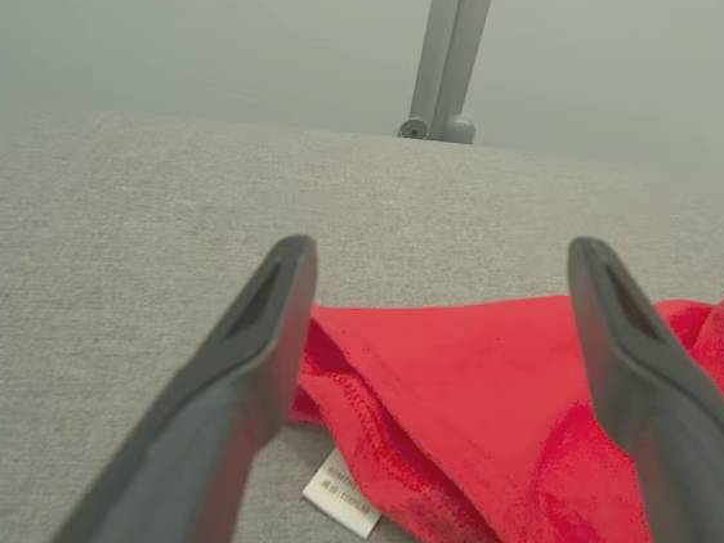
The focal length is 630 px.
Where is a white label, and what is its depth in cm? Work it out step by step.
Position in the image: (342, 492)
Endpoints: (317, 471), (378, 516)
Size in pixels = sqrt((378 - 317)^2 + (516 - 471)^2) = 76 px
Actual size: about 2.5 cm
Depth = focal length * actual size / size in pixels = 630 * 2.5 / 76 = 20.7 cm
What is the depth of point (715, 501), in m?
0.07
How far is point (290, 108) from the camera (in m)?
0.71
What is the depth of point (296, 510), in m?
0.20
